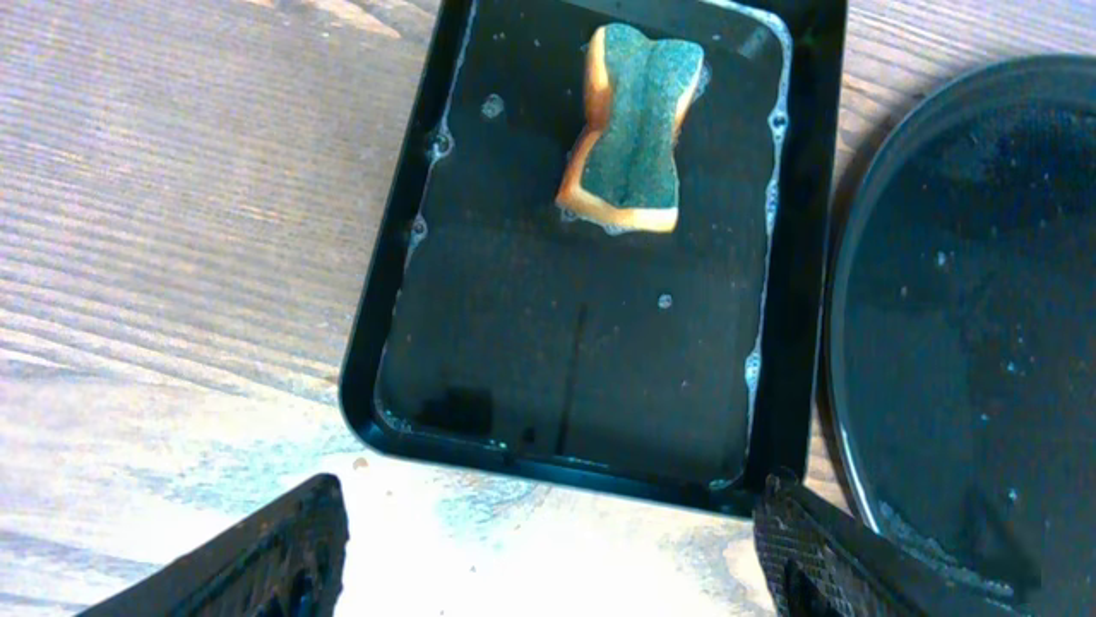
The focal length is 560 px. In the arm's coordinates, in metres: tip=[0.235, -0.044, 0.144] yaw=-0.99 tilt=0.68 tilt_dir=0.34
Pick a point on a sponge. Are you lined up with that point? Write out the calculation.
Sponge: at (619, 189)
Where the gripper would land if lowered straight down: (485, 455)
Offset right in the image ≈ 0.052 m
Offset up in the image ≈ 0.114 m
Image right, in the arm's axes = (cos(yaw), sin(yaw)) = (cos(-0.99), sin(-0.99)) = (0.549, -0.836)
Image up, in the arm's axes = (-sin(yaw), cos(yaw)) = (0.836, 0.549)
Move = offset right · image right + offset up · image up = 0.052 · (0.549, -0.836) + 0.114 · (0.836, 0.549) = (0.124, 0.019) m
Goal = tip + move = (0.235, -0.044) + (0.124, 0.019) = (0.359, -0.025) m
Length of the move = √(0.124² + 0.019²) = 0.125 m
Lined up (within 0.02 m)? 0.125 ≥ 0.02, so no
